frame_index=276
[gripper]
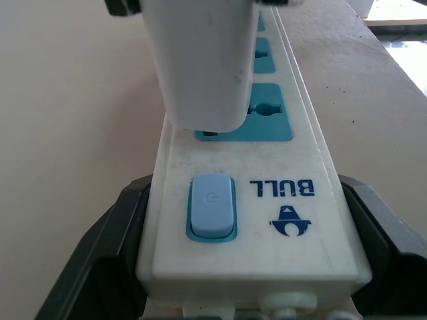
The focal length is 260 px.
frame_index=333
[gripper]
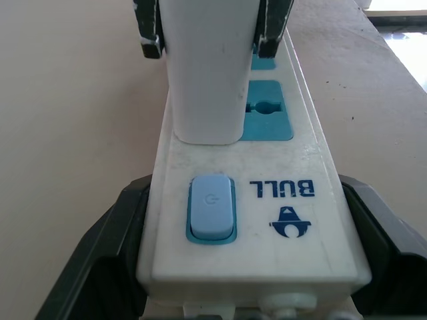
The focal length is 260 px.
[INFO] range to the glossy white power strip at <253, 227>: 7.0 cm
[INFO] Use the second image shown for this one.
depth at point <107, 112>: 14.7 cm
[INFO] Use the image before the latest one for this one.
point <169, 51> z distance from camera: 5.8 cm
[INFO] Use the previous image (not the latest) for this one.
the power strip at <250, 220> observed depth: 7.0 cm
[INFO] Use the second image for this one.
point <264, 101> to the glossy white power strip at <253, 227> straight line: 5.3 cm
